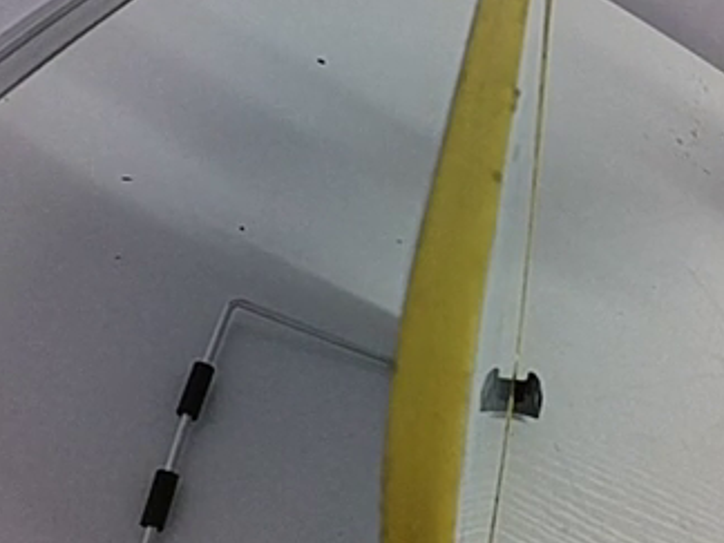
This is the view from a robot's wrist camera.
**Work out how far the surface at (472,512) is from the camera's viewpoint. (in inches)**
That's 14.4 in.

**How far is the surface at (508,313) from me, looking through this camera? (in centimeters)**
The surface at (508,313) sits about 44.0 cm away.

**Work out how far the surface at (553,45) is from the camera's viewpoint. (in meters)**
Depth: 0.613 m.

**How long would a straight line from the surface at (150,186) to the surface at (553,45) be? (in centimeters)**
roughly 37.0 cm

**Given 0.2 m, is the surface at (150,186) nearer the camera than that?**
No

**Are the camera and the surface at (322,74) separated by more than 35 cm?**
Yes

